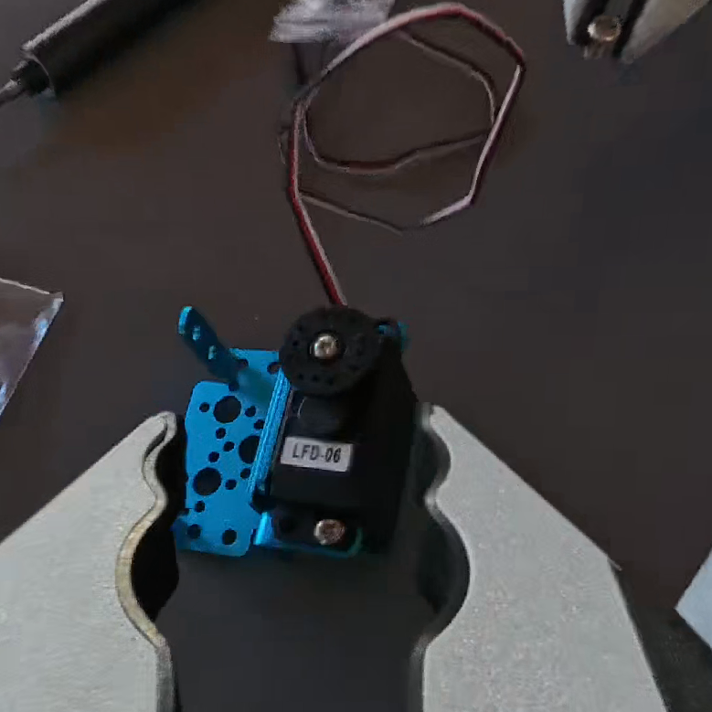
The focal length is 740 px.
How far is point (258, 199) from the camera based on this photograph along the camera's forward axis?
0.250m

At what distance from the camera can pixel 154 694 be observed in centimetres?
7.0

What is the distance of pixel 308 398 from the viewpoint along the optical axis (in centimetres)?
15.3

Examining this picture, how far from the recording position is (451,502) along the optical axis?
0.344 feet

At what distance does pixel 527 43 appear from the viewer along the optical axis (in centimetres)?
29.9

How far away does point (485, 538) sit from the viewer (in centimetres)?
9.7

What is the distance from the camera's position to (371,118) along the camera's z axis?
0.896 ft
